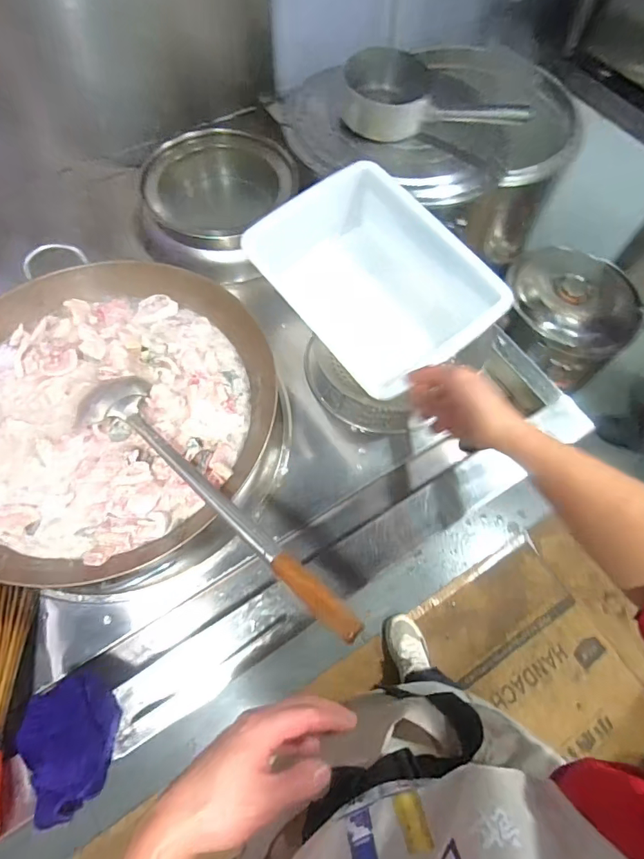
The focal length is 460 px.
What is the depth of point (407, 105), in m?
0.911
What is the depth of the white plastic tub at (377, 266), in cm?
75.6
